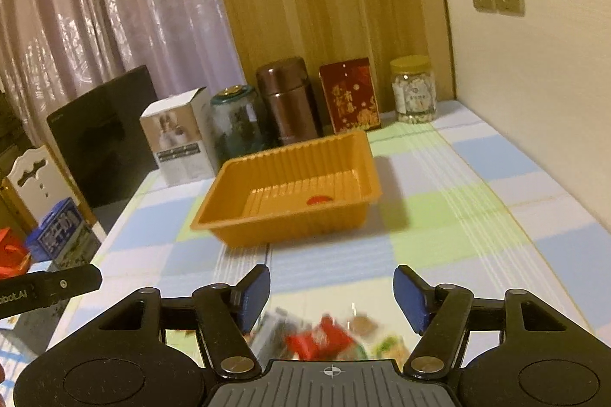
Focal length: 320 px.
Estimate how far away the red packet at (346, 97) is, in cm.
68.6
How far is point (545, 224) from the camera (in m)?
0.370
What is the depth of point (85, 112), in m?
0.748
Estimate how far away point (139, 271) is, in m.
0.466
